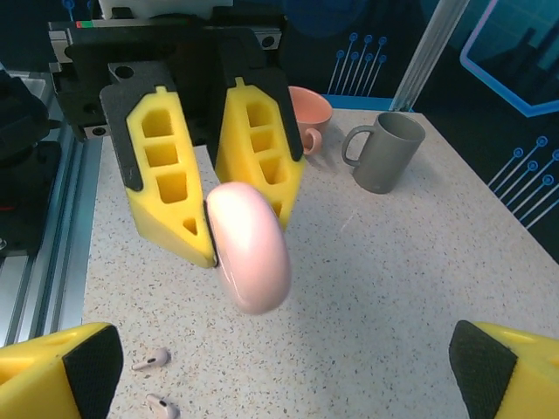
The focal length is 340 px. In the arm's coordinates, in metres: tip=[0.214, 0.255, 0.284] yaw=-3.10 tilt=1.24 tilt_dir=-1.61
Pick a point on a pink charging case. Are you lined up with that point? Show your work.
Pink charging case: pixel (249, 249)
Going straight down, the gripper lands: below the picture
Gap right in the picture ~ -0.012 m
Gap up in the picture ~ 0.026 m
Picture right, in the arm's axes = (cos(yaw), sin(yaw)) = (cos(-3.10), sin(-3.10)) = (-0.999, -0.042)
Picture up, in the arm's axes = (-sin(yaw), cos(yaw)) = (0.042, -0.999)
Move = gap right * picture right + gap up * picture up = -0.012 * (-0.999, -0.042) + 0.026 * (0.042, -0.999) = (0.013, -0.025) m
Goal = tip + move = (0.214, 0.255) + (0.013, -0.025) = (0.227, 0.230) m
Length of the move = sqrt(0.013**2 + (-0.025)**2) = 0.028 m
Lined up (within 0.02 m)? 0.028 >= 0.02, so no
